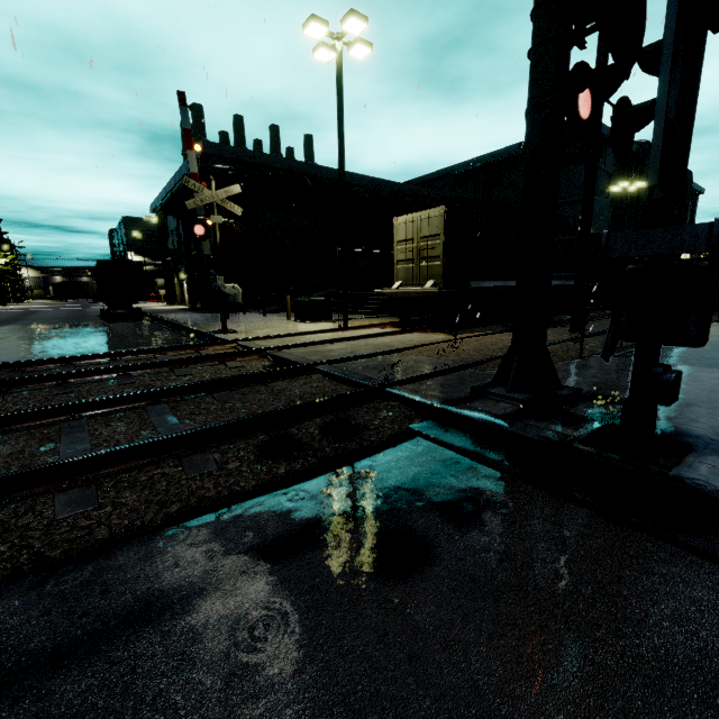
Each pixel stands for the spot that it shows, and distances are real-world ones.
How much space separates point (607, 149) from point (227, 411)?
45935 mm

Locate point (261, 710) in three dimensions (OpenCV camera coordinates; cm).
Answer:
(-42, 151, 155)

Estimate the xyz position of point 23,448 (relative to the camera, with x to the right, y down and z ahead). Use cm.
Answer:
(-374, 99, 399)

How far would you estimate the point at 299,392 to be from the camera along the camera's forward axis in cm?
582

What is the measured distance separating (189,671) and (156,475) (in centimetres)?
197

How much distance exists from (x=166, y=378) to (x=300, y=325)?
27.7ft

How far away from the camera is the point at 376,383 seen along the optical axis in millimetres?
5691

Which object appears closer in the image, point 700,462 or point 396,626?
point 396,626

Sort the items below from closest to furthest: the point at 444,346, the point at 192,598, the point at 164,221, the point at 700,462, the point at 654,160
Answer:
1. the point at 192,598
2. the point at 654,160
3. the point at 700,462
4. the point at 444,346
5. the point at 164,221

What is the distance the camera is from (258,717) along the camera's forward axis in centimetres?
153

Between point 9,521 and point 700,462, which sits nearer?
point 9,521

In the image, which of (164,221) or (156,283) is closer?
(164,221)

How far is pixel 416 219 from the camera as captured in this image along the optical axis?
42.5 feet

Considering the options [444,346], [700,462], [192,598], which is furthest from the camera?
[444,346]

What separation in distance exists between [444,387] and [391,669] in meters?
4.12

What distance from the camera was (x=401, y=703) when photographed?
1567 mm

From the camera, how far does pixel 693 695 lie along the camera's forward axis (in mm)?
1577

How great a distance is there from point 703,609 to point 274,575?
2464 mm

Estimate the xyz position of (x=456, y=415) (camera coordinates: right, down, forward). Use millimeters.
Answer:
(1175, 673, 4348)

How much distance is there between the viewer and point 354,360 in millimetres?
7629

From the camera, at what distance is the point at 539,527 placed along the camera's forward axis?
269cm

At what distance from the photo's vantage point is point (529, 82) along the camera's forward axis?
171 inches

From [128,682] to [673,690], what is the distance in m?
2.47
